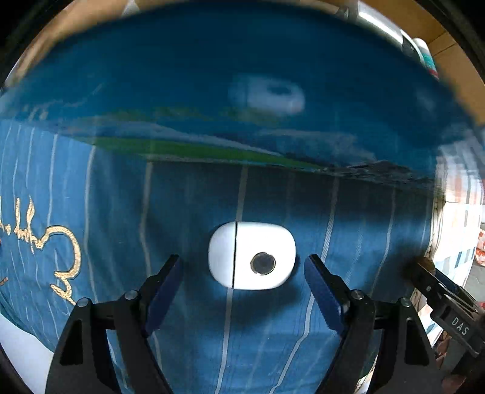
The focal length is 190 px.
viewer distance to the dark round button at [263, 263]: 4.1 inches.
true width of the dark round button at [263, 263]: 0.6 inches.
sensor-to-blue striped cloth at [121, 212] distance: 4.4 inches.
